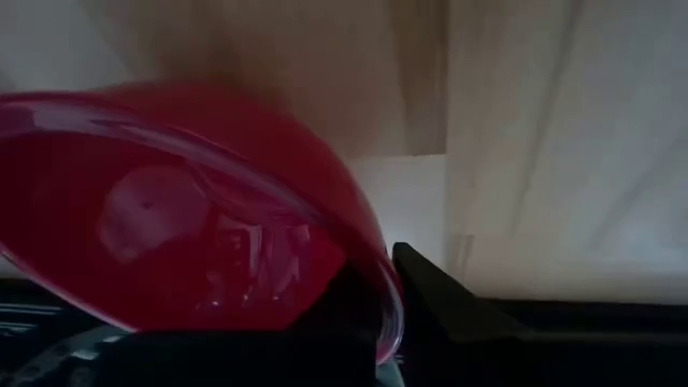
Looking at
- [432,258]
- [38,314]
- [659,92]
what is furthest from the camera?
[38,314]

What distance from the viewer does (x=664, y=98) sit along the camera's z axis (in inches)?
3.37

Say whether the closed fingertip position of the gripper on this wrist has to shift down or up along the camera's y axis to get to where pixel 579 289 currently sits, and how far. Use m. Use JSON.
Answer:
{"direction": "down", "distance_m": 0.026}

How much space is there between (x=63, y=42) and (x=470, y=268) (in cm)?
16.8

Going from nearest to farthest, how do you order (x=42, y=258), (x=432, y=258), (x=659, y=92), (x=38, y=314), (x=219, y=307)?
(x=659, y=92), (x=42, y=258), (x=219, y=307), (x=432, y=258), (x=38, y=314)

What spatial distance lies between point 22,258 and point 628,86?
0.580 feet

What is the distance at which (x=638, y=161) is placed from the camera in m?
0.101

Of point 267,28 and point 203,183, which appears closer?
point 267,28

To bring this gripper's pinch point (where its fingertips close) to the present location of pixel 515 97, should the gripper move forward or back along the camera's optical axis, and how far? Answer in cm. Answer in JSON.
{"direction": "back", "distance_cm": 1.8}

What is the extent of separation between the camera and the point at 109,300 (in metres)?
0.125

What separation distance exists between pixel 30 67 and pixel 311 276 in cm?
11.0

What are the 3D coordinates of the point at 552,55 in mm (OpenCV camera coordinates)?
(49, -33, 81)

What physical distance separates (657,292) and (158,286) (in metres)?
0.212

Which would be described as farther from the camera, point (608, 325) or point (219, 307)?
point (608, 325)

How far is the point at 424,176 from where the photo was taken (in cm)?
11.8

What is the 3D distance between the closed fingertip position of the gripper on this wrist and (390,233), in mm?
39

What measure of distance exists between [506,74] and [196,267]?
12.4cm

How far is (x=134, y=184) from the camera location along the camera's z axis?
121 millimetres

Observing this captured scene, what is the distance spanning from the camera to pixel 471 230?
0.137m

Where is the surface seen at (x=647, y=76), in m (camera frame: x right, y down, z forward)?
(0.072, -0.028, 0.082)

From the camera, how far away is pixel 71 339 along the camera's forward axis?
0.884ft

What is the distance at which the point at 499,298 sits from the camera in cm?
17.8

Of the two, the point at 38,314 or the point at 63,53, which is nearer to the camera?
the point at 63,53

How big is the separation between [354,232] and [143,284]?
100mm

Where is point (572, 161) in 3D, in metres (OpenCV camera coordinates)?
(0.069, -0.010, 0.104)

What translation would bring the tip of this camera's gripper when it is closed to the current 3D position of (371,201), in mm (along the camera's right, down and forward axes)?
(0, -16, 23)

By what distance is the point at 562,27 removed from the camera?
0.250ft
